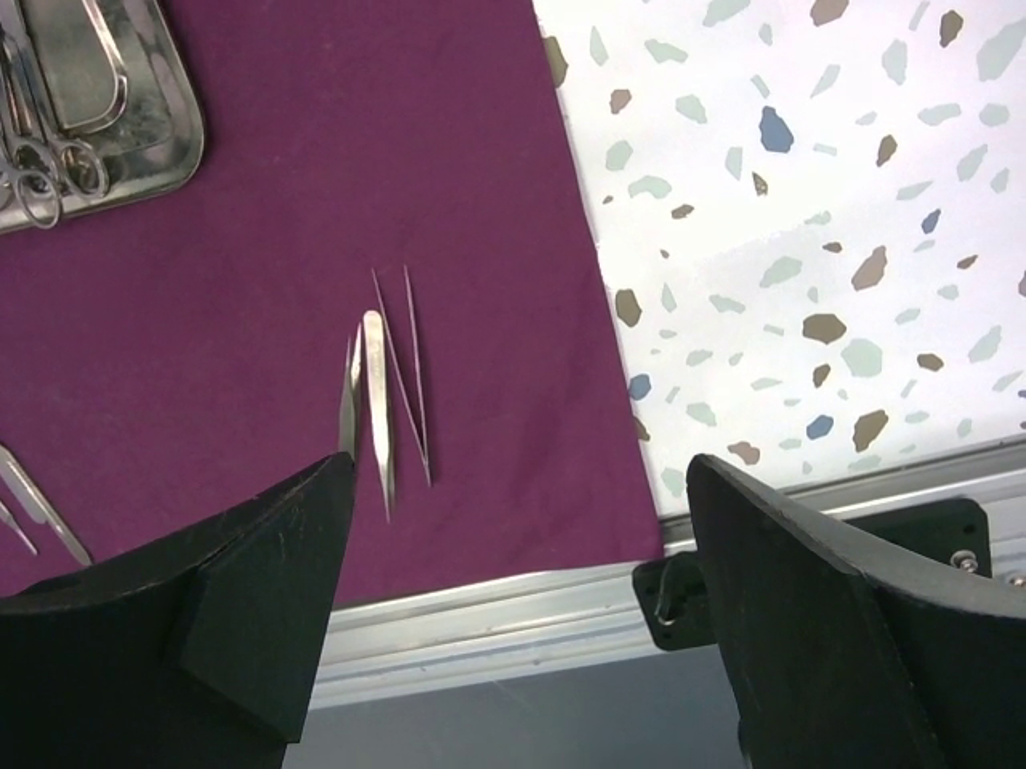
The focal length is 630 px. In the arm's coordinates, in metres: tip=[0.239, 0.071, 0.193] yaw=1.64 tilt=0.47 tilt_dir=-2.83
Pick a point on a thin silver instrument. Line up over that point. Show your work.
Thin silver instrument: at (372, 319)
Going straight down, the gripper lands at: (569, 280)
Offset right in the image ≈ -0.104 m
Offset up in the image ≈ -0.023 m
Image right, in the arm's axes = (cos(yaw), sin(yaw)) = (cos(1.64), sin(1.64)) = (-0.069, 0.998)
Image up, in the arm's axes = (-sin(yaw), cos(yaw)) = (-0.998, -0.069)
Move = offset right × image right + offset up × image up = -0.104 × (-0.069, 0.998) + (-0.023) × (-0.998, -0.069) = (0.030, -0.102) m
Goal = tip + move = (0.239, 0.071) + (0.030, -0.102) = (0.269, -0.031) m
Distance to move = √(0.030² + (-0.102)²) = 0.106 m
Already lined up (within 0.02 m)? 0.106 ≥ 0.02, so no
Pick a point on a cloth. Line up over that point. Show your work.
Cloth: at (387, 136)
Going straight down, the gripper lands at: (569, 280)
Offset right in the image ≈ -0.086 m
Offset up in the image ≈ 0.068 m
Image right, in the arm's axes = (cos(yaw), sin(yaw)) = (cos(1.64), sin(1.64)) = (-0.069, 0.998)
Image up, in the arm's axes = (-sin(yaw), cos(yaw)) = (-0.998, -0.069)
Move = offset right × image right + offset up × image up = -0.086 × (-0.069, 0.998) + 0.068 × (-0.998, -0.069) = (-0.062, -0.091) m
Goal = tip + move = (0.239, 0.071) + (-0.062, -0.091) = (0.177, -0.020) m
Distance to move = √((-0.062)² + (-0.091)²) = 0.110 m
Already lined up (within 0.02 m)? 0.110 ≥ 0.02, so no
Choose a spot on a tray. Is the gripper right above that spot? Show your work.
Tray: at (122, 96)
Going straight down, the gripper lands at: (569, 280)
Offset right in the image ≈ -0.214 m
Offset up in the image ≈ 0.086 m
Image right, in the arm's axes = (cos(yaw), sin(yaw)) = (cos(1.64), sin(1.64)) = (-0.069, 0.998)
Image up, in the arm's axes = (-sin(yaw), cos(yaw)) = (-0.998, -0.069)
Move = offset right × image right + offset up × image up = -0.214 × (-0.069, 0.998) + 0.086 × (-0.998, -0.069) = (-0.071, -0.220) m
Goal = tip + move = (0.239, 0.071) + (-0.071, -0.220) = (0.168, -0.149) m
Distance to move = √((-0.071)² + (-0.220)²) = 0.231 m
Lined up (within 0.02 m)? 0.231 ≥ 0.02, so no
